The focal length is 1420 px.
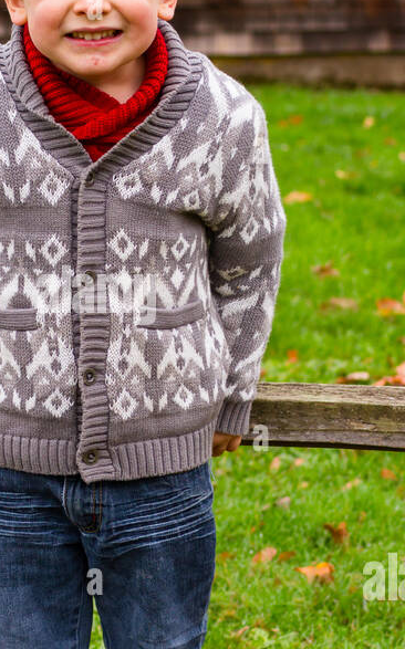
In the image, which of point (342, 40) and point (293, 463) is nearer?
point (293, 463)

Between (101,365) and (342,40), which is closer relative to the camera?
(101,365)

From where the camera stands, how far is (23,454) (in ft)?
7.95

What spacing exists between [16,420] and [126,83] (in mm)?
619

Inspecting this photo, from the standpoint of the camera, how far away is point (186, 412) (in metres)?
2.47

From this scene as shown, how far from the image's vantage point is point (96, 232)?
237cm

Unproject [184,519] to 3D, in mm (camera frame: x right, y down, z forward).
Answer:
(-33, 347, 2521)

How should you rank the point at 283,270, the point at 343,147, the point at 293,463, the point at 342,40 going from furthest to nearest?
the point at 342,40
the point at 343,147
the point at 283,270
the point at 293,463

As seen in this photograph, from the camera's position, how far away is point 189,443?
2493 millimetres

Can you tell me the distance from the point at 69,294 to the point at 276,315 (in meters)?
3.47

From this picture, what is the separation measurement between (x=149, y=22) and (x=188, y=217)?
0.34m

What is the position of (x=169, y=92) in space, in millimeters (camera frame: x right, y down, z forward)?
(-56, -397, 2429)

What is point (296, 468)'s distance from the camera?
4.66m

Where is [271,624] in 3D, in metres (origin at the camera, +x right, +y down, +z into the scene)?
(0.18, 0.79, 3.75)

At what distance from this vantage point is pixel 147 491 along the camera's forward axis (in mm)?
2482

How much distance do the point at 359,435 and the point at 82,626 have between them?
2.16 ft

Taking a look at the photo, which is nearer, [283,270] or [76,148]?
[76,148]

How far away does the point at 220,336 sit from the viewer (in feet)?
8.48

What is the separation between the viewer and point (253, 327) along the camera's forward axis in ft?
8.67

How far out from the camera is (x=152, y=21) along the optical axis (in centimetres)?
235

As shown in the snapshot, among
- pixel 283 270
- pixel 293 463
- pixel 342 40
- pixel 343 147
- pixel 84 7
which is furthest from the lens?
pixel 342 40

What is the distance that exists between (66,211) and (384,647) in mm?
1739

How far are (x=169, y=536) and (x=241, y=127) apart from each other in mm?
731
